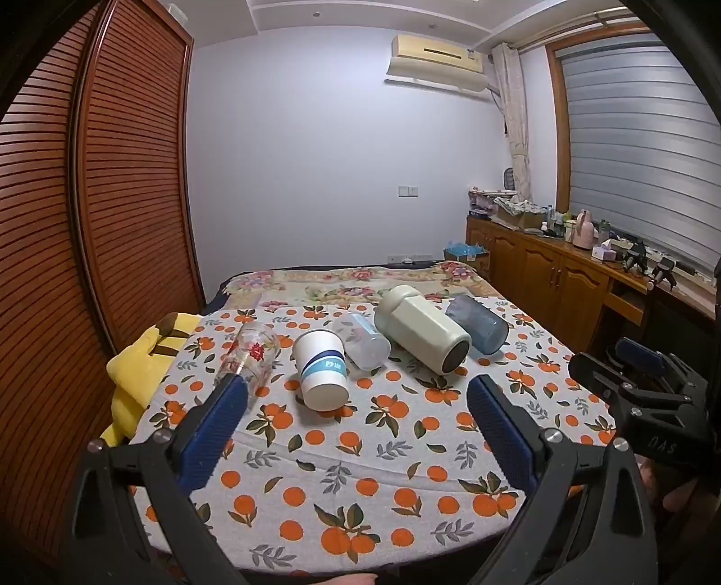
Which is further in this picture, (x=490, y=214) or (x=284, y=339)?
(x=490, y=214)

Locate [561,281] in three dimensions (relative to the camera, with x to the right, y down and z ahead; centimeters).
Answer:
(120.2, -10.0, 131.2)

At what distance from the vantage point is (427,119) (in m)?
1.966

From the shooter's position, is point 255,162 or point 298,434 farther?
point 255,162

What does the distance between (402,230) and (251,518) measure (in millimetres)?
2366

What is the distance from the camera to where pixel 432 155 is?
2.106 m

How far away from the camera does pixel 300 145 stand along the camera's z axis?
191.7 cm

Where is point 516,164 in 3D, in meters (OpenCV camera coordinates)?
(1.332, -1.131, 1.859)

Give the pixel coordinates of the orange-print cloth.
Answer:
[361,455]

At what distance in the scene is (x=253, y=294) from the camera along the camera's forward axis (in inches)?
47.64

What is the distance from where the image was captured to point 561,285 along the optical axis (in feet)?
4.327

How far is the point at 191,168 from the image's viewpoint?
1.806 m

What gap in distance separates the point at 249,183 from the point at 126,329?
168.8 centimetres

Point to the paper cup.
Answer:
(321, 368)

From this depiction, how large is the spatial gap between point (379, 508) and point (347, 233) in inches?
87.48

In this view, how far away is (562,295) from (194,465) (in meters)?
1.779

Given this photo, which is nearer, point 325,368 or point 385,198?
point 325,368

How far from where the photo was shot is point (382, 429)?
0.919 ft

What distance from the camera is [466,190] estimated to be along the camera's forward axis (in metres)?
2.274
